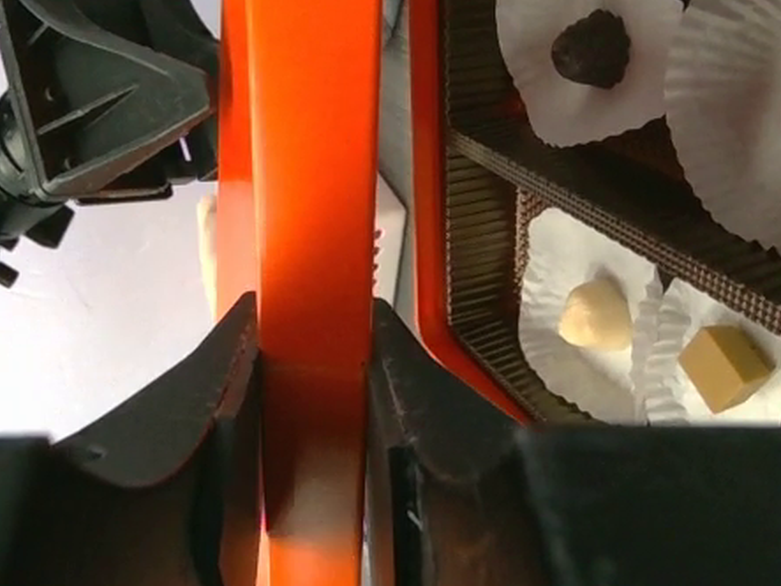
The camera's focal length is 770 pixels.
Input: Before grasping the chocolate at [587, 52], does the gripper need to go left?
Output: Nope.
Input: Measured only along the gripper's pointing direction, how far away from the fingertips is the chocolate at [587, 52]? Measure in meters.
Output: Estimated 0.144 meters.
